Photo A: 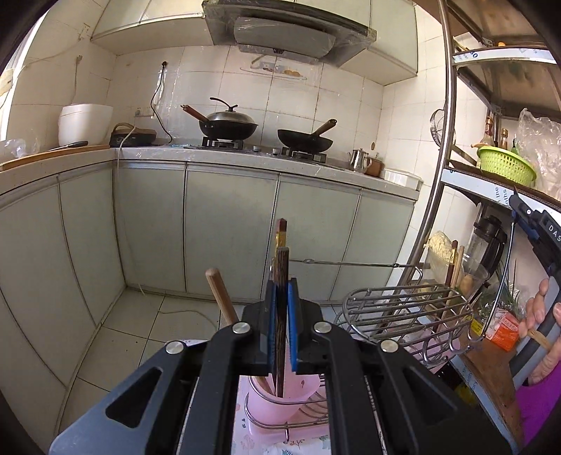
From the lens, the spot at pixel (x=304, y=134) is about 1.005 meters away.
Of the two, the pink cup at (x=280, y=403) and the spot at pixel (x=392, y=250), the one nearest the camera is the pink cup at (x=280, y=403).
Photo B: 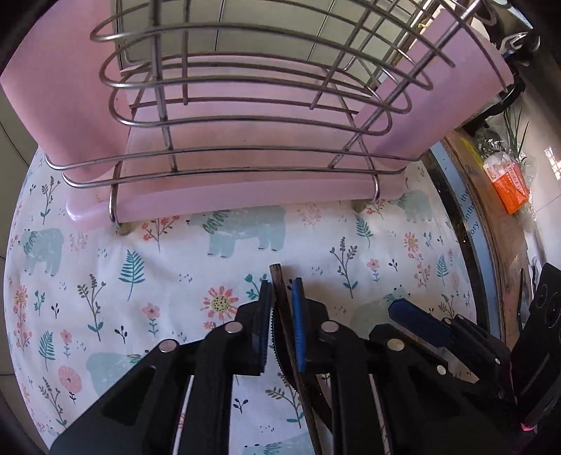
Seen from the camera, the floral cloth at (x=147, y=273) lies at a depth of 0.115 meters.
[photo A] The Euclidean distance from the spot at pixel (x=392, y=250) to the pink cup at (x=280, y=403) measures 1.192 meters.
